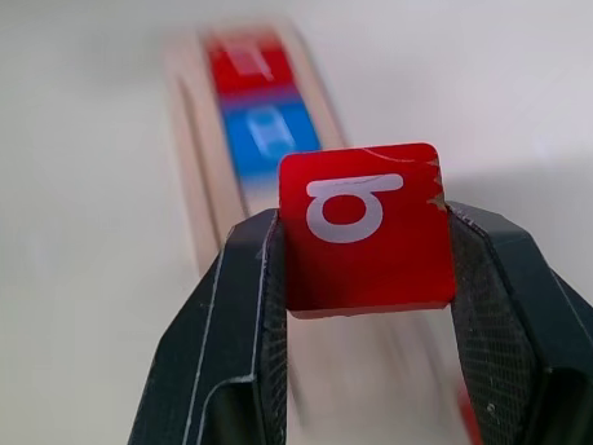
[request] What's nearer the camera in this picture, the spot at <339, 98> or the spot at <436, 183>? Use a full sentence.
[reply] Of the spot at <339, 98> and the spot at <436, 183>, nearest the camera position is the spot at <436, 183>.
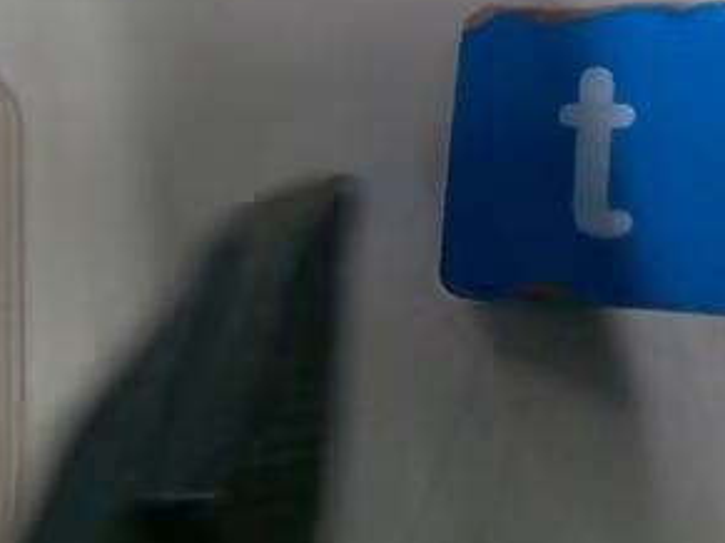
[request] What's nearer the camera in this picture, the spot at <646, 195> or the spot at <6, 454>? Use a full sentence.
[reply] Of the spot at <646, 195> and the spot at <6, 454>, nearest the camera position is the spot at <646, 195>.
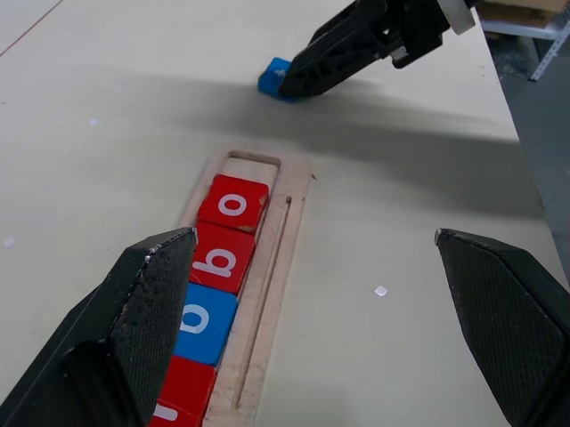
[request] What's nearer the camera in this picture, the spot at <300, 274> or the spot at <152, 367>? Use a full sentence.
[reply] Of the spot at <300, 274> and the spot at <152, 367>, nearest the camera position is the spot at <152, 367>.
